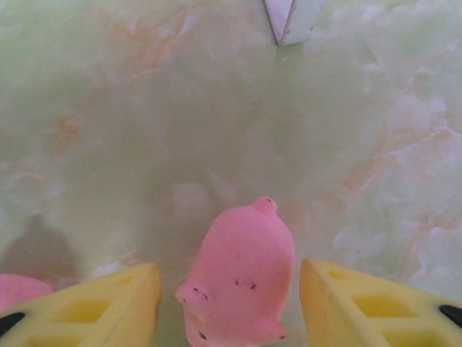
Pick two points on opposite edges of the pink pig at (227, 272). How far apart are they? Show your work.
Physical size ~ 3.1 cm
Edge pixels: (190, 272), (293, 272)
Size in the image = 293 - 190 = 103 px
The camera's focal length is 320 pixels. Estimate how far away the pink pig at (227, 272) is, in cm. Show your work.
Distance = focal length * physical size / size in the image = 320 * 3.1 / 103 = 9.6 cm
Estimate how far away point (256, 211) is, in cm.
9.6
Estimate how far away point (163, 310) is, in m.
0.109
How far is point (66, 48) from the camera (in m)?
0.135
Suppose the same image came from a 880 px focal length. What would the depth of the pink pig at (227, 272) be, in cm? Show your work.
Distance = focal length * physical size / size in the image = 880 * 3.1 / 103 = 26.5 cm
